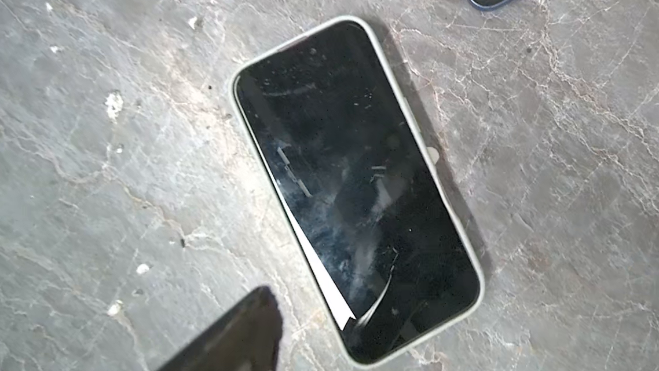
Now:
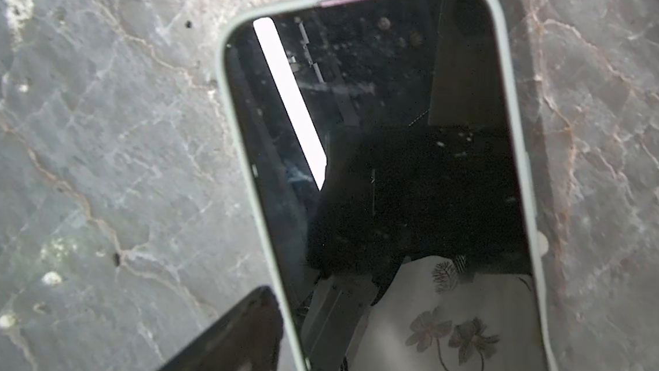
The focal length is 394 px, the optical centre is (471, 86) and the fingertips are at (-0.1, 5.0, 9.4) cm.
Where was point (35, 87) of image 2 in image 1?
[126, 148]
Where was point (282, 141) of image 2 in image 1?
[272, 128]
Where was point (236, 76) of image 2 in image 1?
[241, 101]
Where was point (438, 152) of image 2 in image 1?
[356, 108]
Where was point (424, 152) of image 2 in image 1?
[349, 111]
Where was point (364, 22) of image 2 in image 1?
[302, 53]
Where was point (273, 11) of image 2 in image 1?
[254, 61]
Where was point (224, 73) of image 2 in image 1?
[235, 104]
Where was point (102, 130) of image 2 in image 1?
[167, 162]
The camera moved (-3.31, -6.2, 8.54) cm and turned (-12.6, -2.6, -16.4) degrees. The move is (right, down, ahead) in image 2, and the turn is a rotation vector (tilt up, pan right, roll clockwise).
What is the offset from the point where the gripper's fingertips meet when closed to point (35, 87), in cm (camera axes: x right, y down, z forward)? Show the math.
In image 1: (126, 148)
Lens distortion: small
Without the rotation = (126, 148) rotated by (12.6, 2.6, 16.4) degrees = (160, -34)
Shift in x = 160 − 35 = 125 px
Pixels from centre = 160 − 471 = -311 px
Depth = (focal length × move right − pixels from centre × move ahead) ÷ shift = (394 × (-3.31) − (-311) × 8.54) ÷ 125 = (-1304.14 − (-2655.94)) ÷ 125 = 1351.8 ÷ 125 = 10.8 cm
Right of the camera = (x − centre x) × depth ÷ focal length = (35 − 471) × 10.8 ÷ 394 = -12.0 cm
Down from the camera = (y − centre y) × depth ÷ focal length = (87 − 86) × 10.8 ÷ 394 = 0.0 cm
From the fingertips = (right, down, depth) − fingertips = (-12.0, 0.0, 10.8) − (-0.1, 5.0, 9.4) = (-11.9, -5.0, 1.4) cm
Between the fingers? no
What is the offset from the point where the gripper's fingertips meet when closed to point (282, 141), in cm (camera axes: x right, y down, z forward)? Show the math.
In image 1: (272, 128)
Lens distortion: small
Without the rotation = (272, 128) rotated by (12.6, 2.6, 16.4) degrees = (299, -13)
Shift in y = -13 − 141 = -154 px
Pixels from centre = -13 − 86 = -99 px
Depth = (focal length × move down − pixels from centre × move ahead) ÷ shift = (394 × (-6.2) − (-99) × 8.54) ÷ (-154) = (-2442.8 − (-845.46)) ÷ (-154) = -1597.34 ÷ (-154) = 10.4 cm
Right of the camera = (x − centre x) × depth ÷ focal length = (282 − 471) × 10.4 ÷ 394 = -5.0 cm
Down from the camera = (y − centre y) × depth ÷ focal length = (141 − 86) × 10.4 ÷ 394 = 1.5 cm
From the fingertips = (right, down, depth) − fingertips = (-5.0, 1.5, 10.4) − (-0.1, 5.0, 9.4) = (-4.9, -3.5, 1.0) cm
Between the fingers? no
